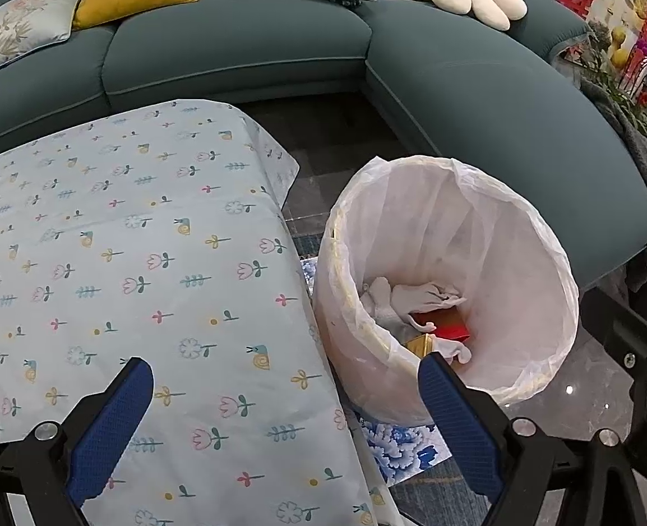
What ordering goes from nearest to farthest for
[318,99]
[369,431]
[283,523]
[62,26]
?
1. [283,523]
2. [369,431]
3. [62,26]
4. [318,99]

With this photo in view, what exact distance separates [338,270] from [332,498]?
0.525 ft

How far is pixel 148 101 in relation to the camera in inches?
27.31

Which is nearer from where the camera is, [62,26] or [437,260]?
[437,260]

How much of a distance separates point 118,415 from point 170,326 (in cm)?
16.9

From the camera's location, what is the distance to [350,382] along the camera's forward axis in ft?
0.941

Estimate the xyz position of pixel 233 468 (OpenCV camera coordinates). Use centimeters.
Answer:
(-5.5, 13.5, 19.1)

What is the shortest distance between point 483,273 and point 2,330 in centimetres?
51.6

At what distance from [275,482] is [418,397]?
4.73 inches

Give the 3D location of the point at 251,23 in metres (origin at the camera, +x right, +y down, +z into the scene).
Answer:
(-0.159, -0.588, 0.687)

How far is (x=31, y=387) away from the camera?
187mm

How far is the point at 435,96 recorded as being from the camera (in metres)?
0.616

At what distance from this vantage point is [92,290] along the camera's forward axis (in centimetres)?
24.1

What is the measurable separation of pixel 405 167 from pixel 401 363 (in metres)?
0.201

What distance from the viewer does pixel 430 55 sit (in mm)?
670

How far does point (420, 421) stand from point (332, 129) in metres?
0.999

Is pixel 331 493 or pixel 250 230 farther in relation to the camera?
pixel 250 230

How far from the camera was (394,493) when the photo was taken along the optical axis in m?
0.552

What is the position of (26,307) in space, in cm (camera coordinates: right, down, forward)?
(-26.1, 4.2, 22.0)

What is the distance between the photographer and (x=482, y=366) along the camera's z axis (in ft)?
1.217

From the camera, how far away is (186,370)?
222 millimetres

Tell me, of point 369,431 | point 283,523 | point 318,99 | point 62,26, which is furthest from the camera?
point 318,99

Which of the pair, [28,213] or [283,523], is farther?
[28,213]
